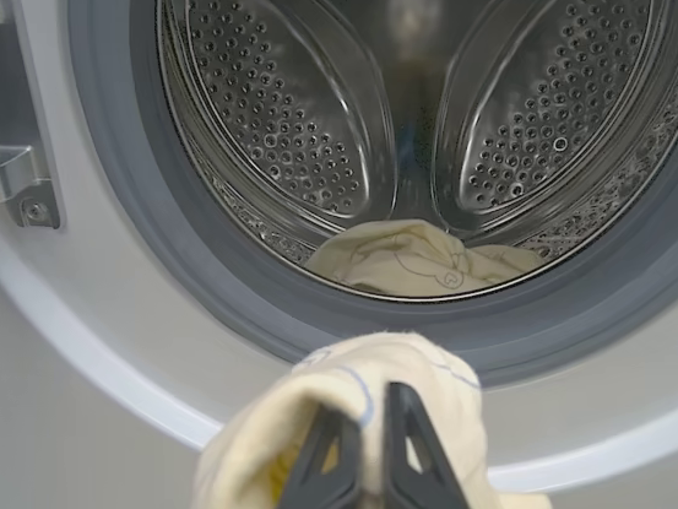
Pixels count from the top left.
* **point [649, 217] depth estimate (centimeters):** 32
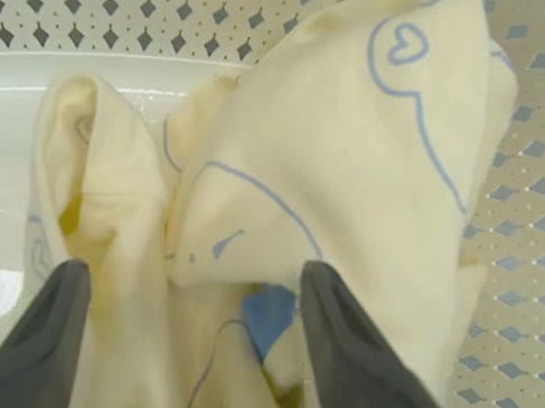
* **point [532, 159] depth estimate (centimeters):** 16
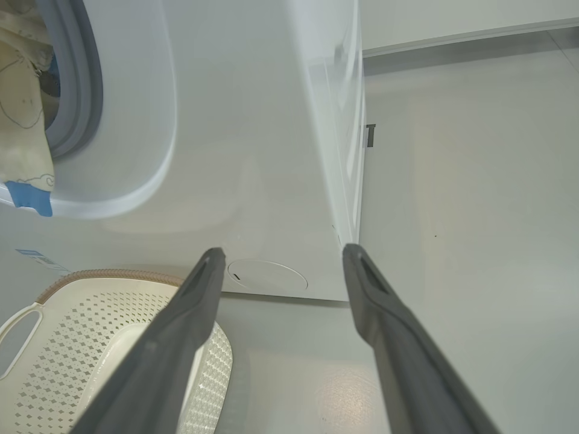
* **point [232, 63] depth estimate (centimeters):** 16
